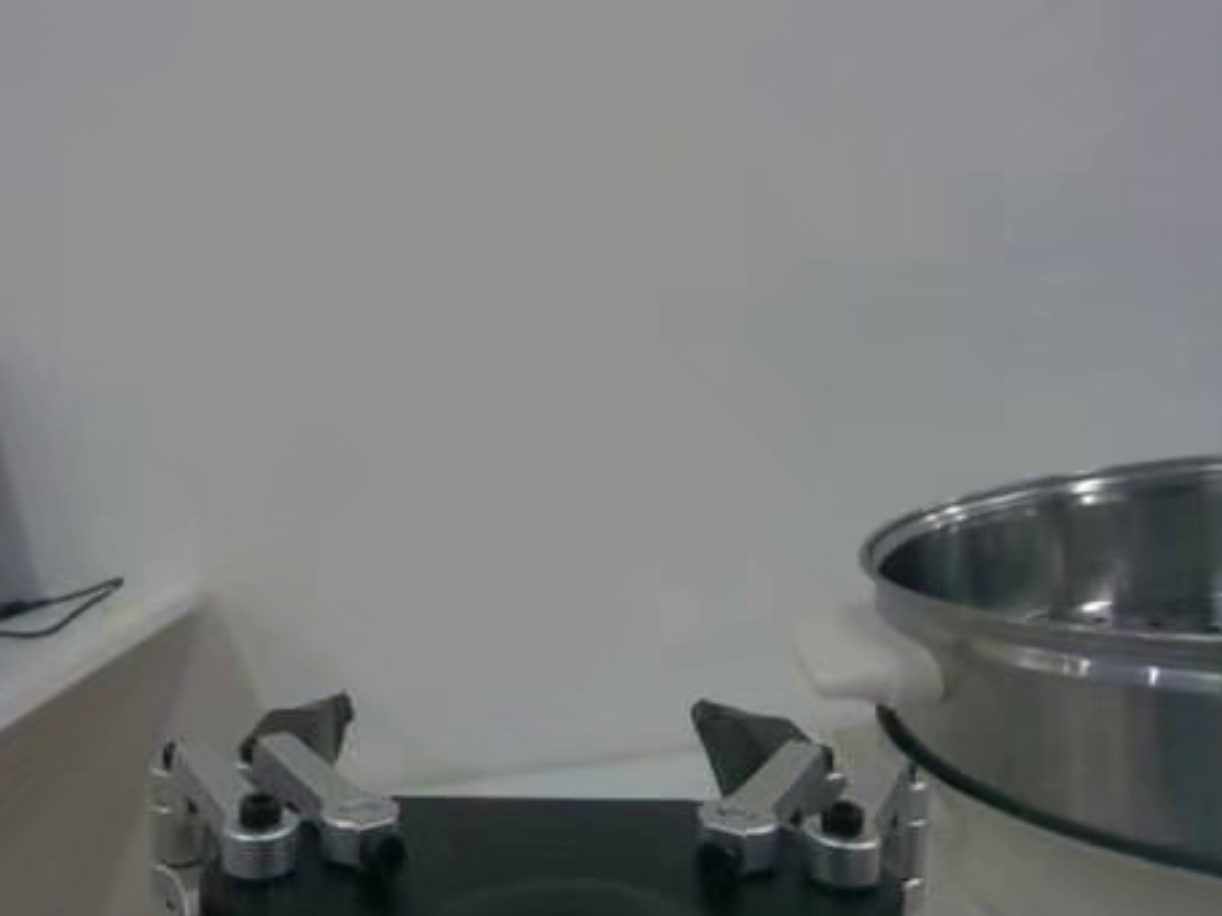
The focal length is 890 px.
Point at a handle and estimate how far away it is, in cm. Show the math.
Location: (860, 659)
Opposite edges: (799, 654), (930, 654)
Span in the image = 930 - 799 = 131 px
Actual span ≈ 5.1 cm
Depth = focal length × actual span / span in the image = 890 × 5.1 / 131 = 34.6 cm
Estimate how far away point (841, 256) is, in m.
0.660
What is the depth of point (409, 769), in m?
0.766
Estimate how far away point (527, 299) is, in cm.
70.3
